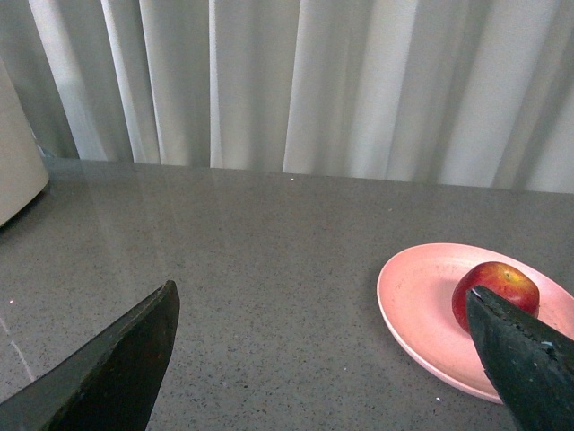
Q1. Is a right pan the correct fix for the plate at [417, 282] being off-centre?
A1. yes

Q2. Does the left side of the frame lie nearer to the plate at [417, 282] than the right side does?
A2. no

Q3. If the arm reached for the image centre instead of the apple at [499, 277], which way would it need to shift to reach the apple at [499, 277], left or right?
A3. right

